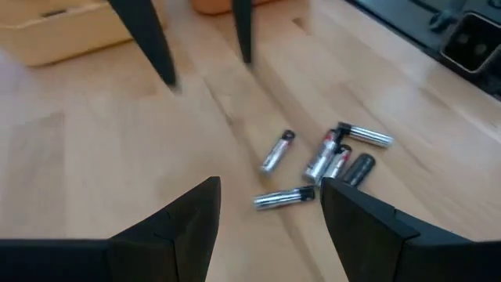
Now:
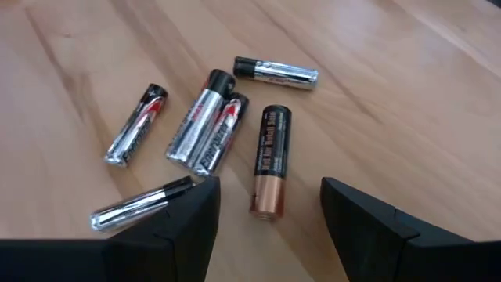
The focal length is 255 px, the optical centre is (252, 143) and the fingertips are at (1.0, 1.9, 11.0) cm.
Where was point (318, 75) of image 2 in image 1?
[393, 140]
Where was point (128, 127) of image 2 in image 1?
[274, 152]
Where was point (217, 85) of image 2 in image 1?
[334, 137]
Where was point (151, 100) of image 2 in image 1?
[287, 139]
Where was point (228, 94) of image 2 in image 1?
[339, 143]
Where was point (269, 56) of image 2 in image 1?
[358, 124]
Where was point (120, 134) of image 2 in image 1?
[270, 154]
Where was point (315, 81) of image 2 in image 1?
[390, 143]
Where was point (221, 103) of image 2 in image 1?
[336, 148]
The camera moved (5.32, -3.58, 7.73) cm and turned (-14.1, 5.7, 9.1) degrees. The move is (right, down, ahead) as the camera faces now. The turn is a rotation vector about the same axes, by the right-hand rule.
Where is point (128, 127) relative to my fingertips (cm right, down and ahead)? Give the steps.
In image 1: (274, 152)
Lens distortion: small
With the camera's turn undone = (274, 152) rotated by (14.1, -5.7, -9.1) degrees = (245, 87)
Disparity in x = 245 - 128 = 117 px
Pixels from centre = 245 - 252 = -7 px
Depth = (focal length * move right - pixels from centre * move ahead) / disparity = (255 * 5.32 - (-7) * 7.73) / 117 = (1356.6 - (-54.11)) / 117 = 1410.71 / 117 = 12.1 cm
Right of the camera = (x - centre x) * depth / focal length = (128 - 252) * 12.1 / 255 = -5.9 cm
Down from the camera = (y - centre y) * depth / focal length = (127 - 143) * 12.1 / 255 = -0.8 cm
From the fingertips = (right, down, depth) - fingertips = (-5.9, -0.8, 12.1) - (1.0, 1.9, 11.0) = (-6.9, -2.7, 1.1) cm
Between the fingers? no
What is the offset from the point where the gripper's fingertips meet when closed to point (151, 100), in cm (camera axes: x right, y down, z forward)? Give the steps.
In image 1: (287, 139)
Lens distortion: small
With the camera's turn undone = (287, 139) rotated by (14.1, -5.7, -9.1) degrees = (256, 72)
Disparity in x = 256 - 151 = 105 px
Pixels from centre = 256 - 252 = 4 px
Depth = (focal length * move right - pixels from centre * move ahead) / disparity = (255 * 5.32 - 4 * 7.73) / 105 = (1356.6 - 30.92) / 105 = 1325.68 / 105 = 12.6 cm
Right of the camera = (x - centre x) * depth / focal length = (151 - 252) * 12.6 / 255 = -5.0 cm
Down from the camera = (y - centre y) * depth / focal length = (100 - 143) * 12.6 / 255 = -2.1 cm
From the fingertips = (right, down, depth) - fingertips = (-5.0, -2.1, 12.6) - (1.0, 1.9, 11.0) = (-6.0, -4.0, 1.6) cm
Between the fingers? no
